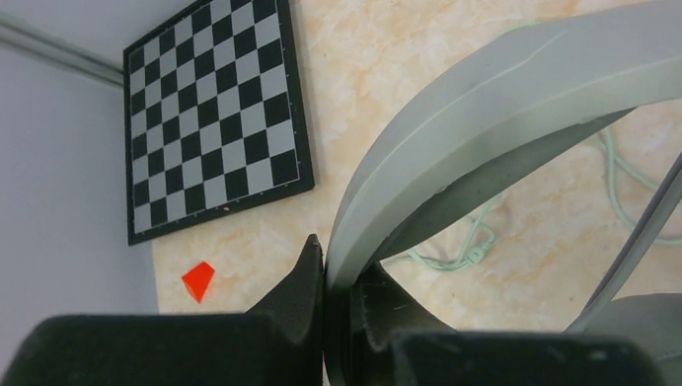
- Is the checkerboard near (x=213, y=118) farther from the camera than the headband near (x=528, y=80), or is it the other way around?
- The checkerboard.
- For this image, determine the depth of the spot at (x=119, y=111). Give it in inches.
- 27.4 in.
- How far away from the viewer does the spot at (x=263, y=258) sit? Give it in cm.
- 50.1 cm.
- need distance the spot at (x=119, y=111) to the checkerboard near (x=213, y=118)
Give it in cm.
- 25.4 cm.
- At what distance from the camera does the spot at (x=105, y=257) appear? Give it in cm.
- 58.9 cm.
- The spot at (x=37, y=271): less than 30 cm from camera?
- No.
